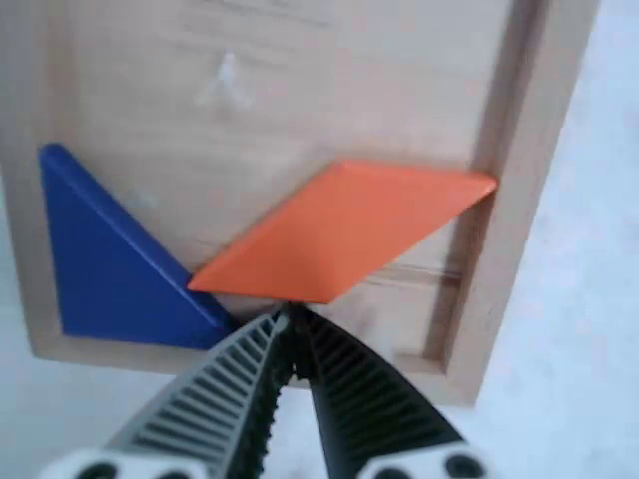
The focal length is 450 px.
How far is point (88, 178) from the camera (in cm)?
10.9
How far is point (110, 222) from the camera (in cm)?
10.8
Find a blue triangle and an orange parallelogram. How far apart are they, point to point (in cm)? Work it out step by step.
Blue triangle: pixel (111, 270), depth: about 11.3 cm
Orange parallelogram: pixel (349, 230), depth: about 10.9 cm
Offset across the image: about 6.0 cm
Depth offset = 11.3 - 10.9 = 0.4 cm
Distance = sqrt(offset across the image^2 + depth offset^2) = sqrt(6.0^2 + 0.4^2) = 6.0 cm
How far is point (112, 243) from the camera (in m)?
0.11
